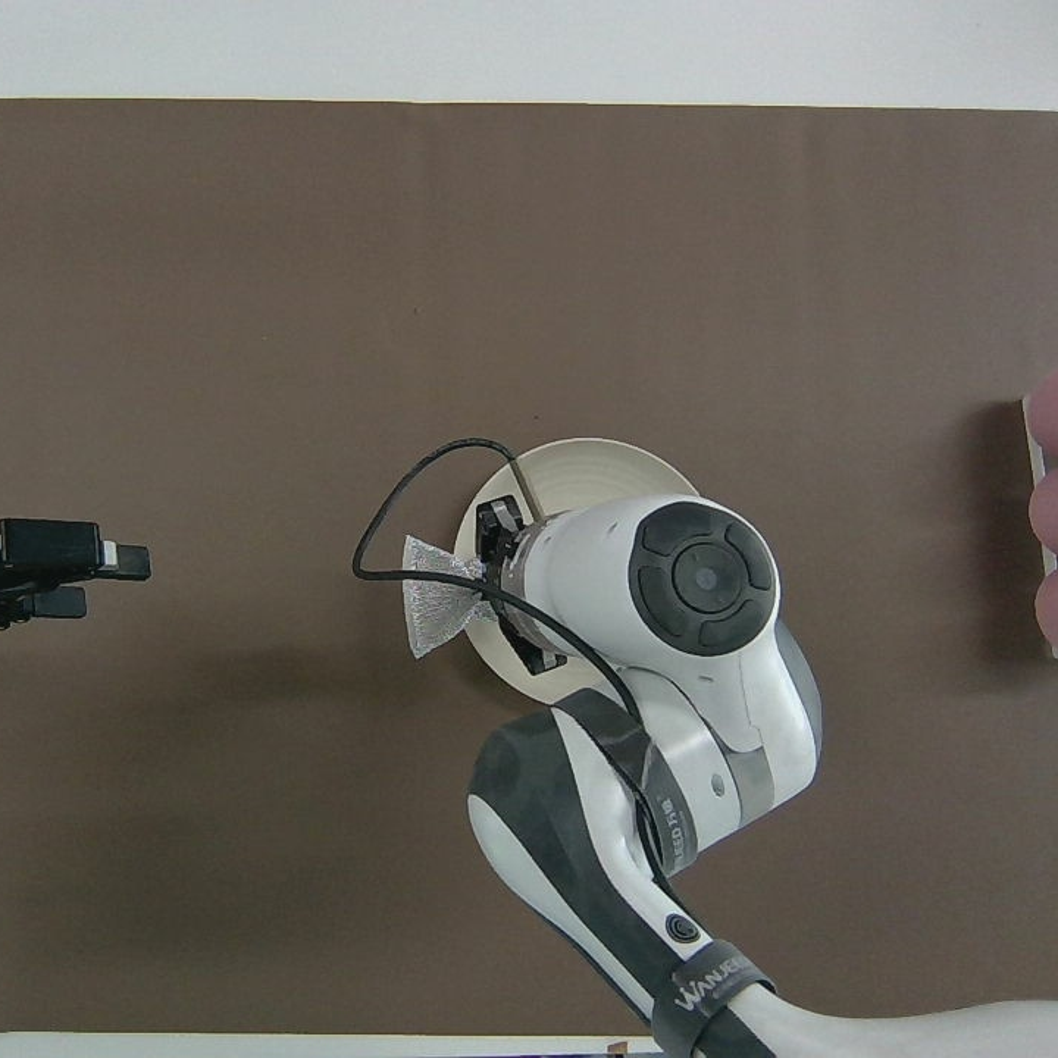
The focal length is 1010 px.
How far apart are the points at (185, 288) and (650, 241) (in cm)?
41.0
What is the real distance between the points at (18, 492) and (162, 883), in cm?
34.9
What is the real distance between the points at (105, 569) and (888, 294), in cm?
70.1
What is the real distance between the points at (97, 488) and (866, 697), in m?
0.675
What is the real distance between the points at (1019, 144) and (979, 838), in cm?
60.3
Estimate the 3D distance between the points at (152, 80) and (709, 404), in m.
0.573
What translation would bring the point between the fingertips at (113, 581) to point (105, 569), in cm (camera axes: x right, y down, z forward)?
1.1, -1.0, -5.7
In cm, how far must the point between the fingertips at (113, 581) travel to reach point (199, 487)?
19.4
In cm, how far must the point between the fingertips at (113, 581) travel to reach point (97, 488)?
20.8
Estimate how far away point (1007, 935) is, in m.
0.817
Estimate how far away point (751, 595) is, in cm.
45.2
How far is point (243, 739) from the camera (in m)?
0.838
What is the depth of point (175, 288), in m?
0.883
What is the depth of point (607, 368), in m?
0.877
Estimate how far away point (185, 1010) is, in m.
0.812
